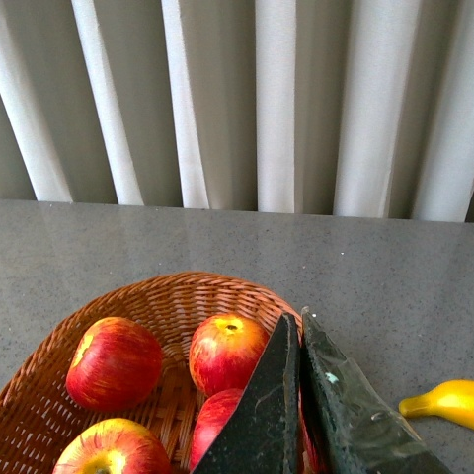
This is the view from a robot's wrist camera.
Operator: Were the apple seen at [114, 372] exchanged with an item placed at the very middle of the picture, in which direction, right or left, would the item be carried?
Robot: Left.
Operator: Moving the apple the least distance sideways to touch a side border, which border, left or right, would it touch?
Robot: Left.
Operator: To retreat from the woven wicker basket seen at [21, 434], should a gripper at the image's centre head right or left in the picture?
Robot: Right.
